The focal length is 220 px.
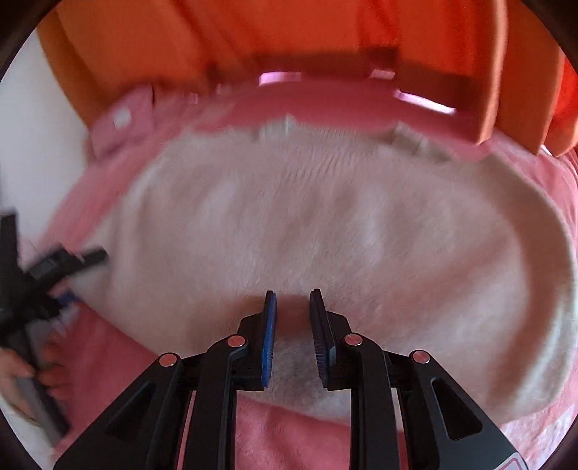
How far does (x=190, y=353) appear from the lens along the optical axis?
0.12 m

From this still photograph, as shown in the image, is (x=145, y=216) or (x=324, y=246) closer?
(x=324, y=246)

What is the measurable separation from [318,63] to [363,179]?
308 millimetres

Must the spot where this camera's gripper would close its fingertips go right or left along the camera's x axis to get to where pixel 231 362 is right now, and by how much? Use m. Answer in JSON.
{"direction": "left", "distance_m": 0.022}

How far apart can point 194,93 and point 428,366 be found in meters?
0.56

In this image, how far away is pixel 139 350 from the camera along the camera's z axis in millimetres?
122

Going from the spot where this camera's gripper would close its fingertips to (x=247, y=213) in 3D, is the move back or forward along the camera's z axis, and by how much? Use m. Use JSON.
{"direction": "forward", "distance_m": 0.045}

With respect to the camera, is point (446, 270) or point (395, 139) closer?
point (446, 270)

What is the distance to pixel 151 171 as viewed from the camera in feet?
0.79

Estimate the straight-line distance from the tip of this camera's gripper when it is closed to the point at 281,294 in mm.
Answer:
8

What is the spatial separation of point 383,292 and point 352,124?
22.2cm

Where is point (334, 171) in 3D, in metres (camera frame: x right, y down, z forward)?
(0.038, -0.060, 0.186)

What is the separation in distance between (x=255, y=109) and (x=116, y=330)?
13.89 inches

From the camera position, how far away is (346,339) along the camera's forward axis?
0.08m

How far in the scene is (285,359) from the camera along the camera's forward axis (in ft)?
0.36

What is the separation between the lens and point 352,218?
15.3 centimetres

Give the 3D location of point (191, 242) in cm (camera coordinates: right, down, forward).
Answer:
(-8.0, 0.3, 16.7)

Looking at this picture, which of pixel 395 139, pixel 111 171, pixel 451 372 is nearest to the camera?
pixel 451 372

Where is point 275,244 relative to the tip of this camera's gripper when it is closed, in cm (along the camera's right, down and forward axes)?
(-1.1, -3.3, 2.4)

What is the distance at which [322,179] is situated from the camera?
0.18 meters

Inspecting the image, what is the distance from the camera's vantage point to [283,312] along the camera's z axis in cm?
12.6

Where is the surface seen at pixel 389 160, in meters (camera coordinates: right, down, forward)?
(0.092, -0.074, 0.185)

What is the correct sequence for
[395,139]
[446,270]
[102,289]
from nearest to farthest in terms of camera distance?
[446,270] → [102,289] → [395,139]

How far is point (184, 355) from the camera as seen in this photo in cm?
11.8

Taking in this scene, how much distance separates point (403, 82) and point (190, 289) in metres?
0.42

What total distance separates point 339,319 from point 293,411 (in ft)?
0.20

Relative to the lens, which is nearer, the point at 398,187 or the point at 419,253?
the point at 419,253
